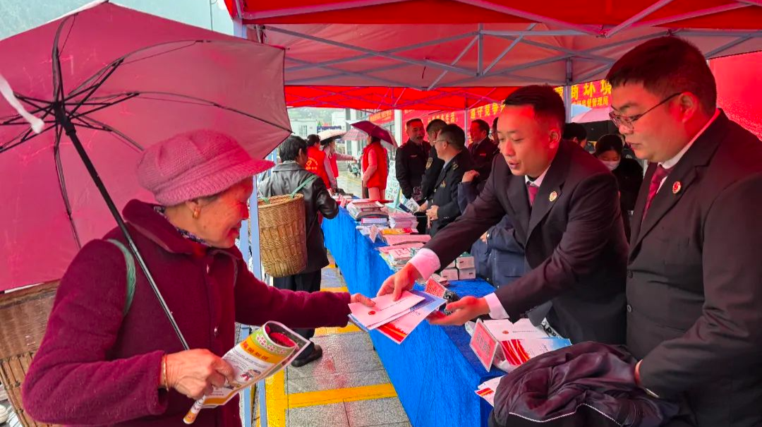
Operator: Give me the range from the camera to the pink knit hat.
A) 148 cm
B) 262 cm
C) 84 cm
D) 48 cm
Robot: A
Operator: Distance of the leaflet on table seen at (x=525, y=350) from the lens?
A) 197 cm
B) 484 cm
C) 308 cm
Robot: A
Operator: Relative to the camera, is the dark trousers seen at (x=301, y=285) nearer than the woven basket seen at (x=283, y=235)?
A) Yes
B) No
Robot: B
Operator: How far is pixel (x=753, y=187) from me, looking through this camera?
A) 17 cm
B) 35 cm
C) 70 cm
D) 141 cm
Robot: D
Operator: Depth reading at pixel (x=670, y=248)?
A) 229 cm
B) 153 cm
Robot: B
